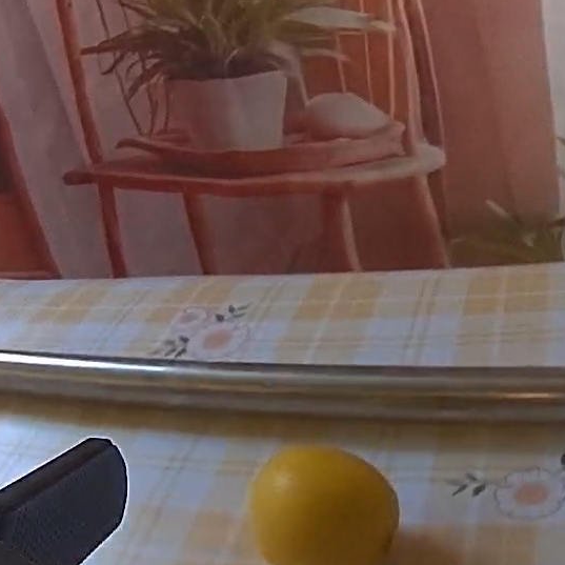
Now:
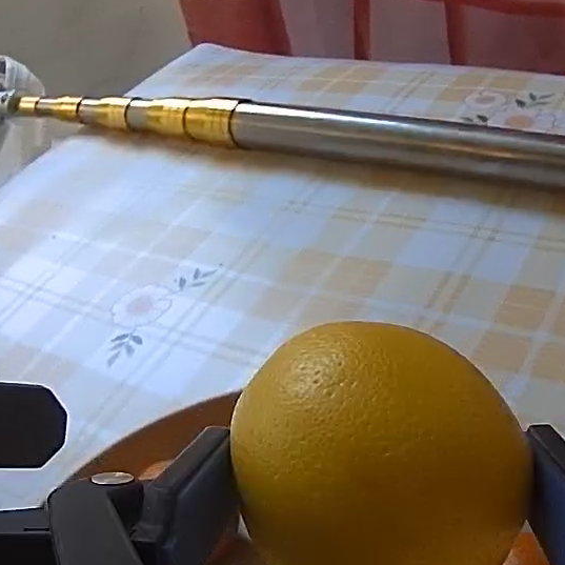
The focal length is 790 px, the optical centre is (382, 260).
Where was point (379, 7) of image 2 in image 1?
[124, 203]
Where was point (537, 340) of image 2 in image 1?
out of view
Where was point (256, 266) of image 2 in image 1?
out of view
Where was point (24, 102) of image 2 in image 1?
out of view
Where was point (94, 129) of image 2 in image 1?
out of view
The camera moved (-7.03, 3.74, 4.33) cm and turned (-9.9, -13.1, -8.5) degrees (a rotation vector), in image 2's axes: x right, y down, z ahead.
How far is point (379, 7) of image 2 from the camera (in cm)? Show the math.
Same point in image 1: (124, 203)
Lens distortion: too large to triangulate
Depth by eye ≈ 88.8 cm
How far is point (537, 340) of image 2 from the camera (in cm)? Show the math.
Same point in image 1: out of view, so can't triangulate
Depth by eye ≈ 30.2 cm
